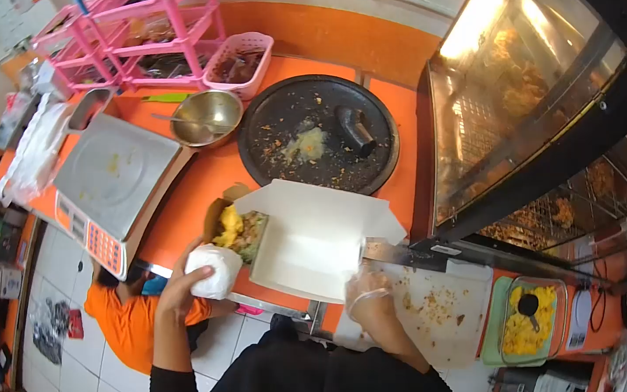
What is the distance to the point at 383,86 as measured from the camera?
71.5cm

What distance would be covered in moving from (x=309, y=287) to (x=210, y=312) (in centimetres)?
58.6

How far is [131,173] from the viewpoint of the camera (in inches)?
18.19

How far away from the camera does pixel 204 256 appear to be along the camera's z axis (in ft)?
1.20

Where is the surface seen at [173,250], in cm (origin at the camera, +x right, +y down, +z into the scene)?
(-32.8, 12.7, 56.7)

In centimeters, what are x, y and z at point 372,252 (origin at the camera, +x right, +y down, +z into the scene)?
(11.8, 11.0, 51.8)

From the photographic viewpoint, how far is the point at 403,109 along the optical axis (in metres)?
0.68

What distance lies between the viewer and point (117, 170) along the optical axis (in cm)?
46.1

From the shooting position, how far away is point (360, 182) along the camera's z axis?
54.1 centimetres

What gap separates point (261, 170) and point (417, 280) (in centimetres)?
39.6

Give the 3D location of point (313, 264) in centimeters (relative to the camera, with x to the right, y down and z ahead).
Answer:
(0.1, 12.0, 46.5)

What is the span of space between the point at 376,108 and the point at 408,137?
0.364ft

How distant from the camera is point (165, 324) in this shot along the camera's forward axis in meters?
0.34

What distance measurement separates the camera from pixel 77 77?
0.67 metres

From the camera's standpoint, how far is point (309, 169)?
56.4 centimetres

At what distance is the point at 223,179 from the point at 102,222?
0.32m

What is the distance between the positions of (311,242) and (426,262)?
258mm

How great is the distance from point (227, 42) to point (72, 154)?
539 mm
